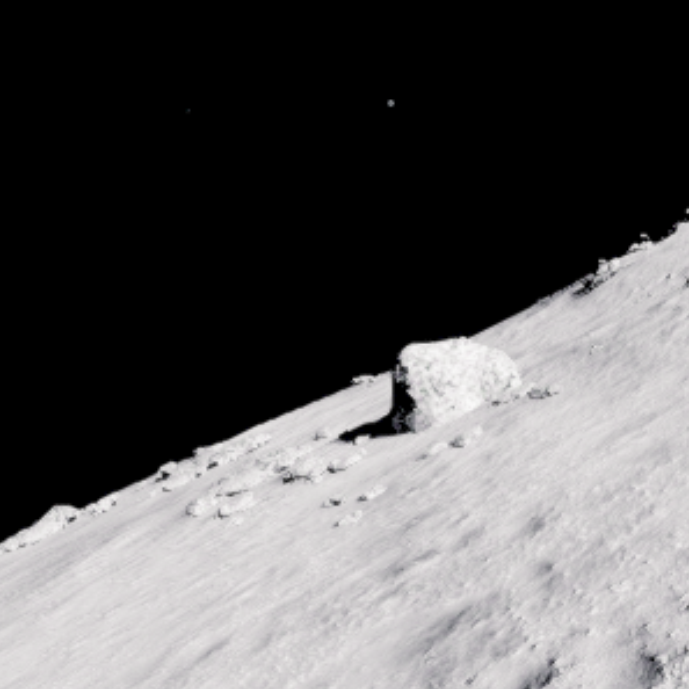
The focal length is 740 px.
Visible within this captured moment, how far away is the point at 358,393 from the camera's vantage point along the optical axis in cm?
3181

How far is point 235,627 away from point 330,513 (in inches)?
163

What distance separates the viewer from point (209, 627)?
38.5 ft

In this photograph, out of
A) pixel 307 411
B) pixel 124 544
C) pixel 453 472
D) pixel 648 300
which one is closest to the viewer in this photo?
pixel 453 472

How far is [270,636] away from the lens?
10.3 meters

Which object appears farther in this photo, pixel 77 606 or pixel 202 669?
pixel 77 606

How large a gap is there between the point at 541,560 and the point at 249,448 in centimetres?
1831

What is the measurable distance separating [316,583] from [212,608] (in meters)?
2.24

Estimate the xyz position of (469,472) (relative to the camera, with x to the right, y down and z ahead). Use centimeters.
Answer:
(237, 249, 1378)

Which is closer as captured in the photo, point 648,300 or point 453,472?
point 453,472

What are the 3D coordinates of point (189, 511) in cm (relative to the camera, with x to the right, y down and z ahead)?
(-424, 470, 2009)

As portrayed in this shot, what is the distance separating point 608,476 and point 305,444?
14415 mm

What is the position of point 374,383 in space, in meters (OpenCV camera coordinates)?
(1.39, 2.00, 33.38)

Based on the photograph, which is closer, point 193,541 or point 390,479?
point 390,479

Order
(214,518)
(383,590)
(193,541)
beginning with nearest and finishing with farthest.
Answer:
(383,590), (193,541), (214,518)

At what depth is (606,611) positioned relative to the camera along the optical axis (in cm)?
688

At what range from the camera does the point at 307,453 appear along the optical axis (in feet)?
71.5

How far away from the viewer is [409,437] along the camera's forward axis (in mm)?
18745

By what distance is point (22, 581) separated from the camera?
70.3 ft

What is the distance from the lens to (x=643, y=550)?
7.70m

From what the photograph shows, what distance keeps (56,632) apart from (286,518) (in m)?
5.26

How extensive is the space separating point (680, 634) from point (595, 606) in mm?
1199

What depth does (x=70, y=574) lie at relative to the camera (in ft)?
64.0
